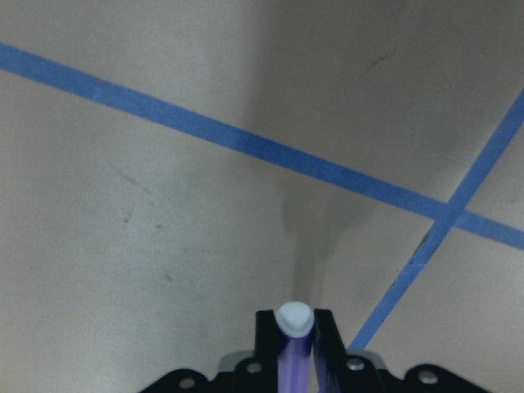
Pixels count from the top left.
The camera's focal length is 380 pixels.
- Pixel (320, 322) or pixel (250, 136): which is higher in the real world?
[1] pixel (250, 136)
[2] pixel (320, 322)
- [2] pixel (320, 322)
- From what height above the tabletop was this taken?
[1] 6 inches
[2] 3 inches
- [1] 6 inches
